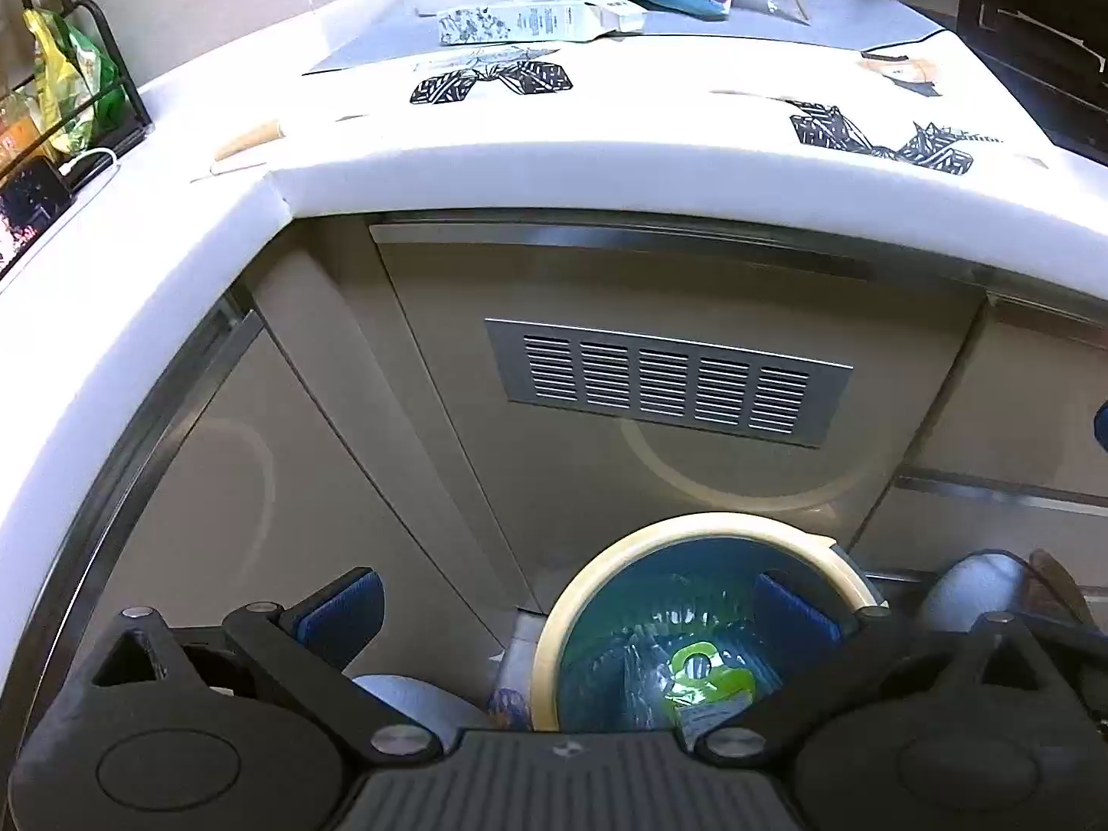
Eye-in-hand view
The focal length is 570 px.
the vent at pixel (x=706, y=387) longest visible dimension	9.3 inches.
